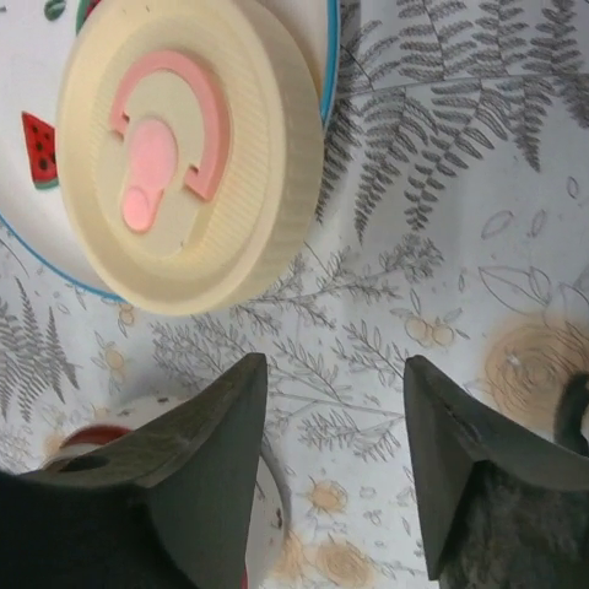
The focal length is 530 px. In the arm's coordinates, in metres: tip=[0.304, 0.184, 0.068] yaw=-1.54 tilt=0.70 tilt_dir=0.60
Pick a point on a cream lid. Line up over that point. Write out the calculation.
Cream lid: at (189, 125)
Going straight down, the gripper lands at: (404, 304)
Error right in the picture ≈ -0.062 m
Error up in the picture ≈ 0.066 m
Picture right, in the arm's axes = (cos(yaw), sin(yaw)) = (cos(-1.54), sin(-1.54)) = (0.031, -1.000)
Picture up, in the arm's axes = (-sin(yaw), cos(yaw)) = (1.000, 0.031)
Move = error right × picture right + error up × picture up = -0.062 × (0.031, -1.000) + 0.066 × (1.000, 0.031) = (0.064, 0.064) m
Goal = tip + move = (0.304, 0.184) + (0.064, 0.064) = (0.368, 0.248) m
Distance to move = √(0.064² + 0.064²) = 0.091 m
Lined up already (within 0.02 m)? 0.091 ≥ 0.02, so no
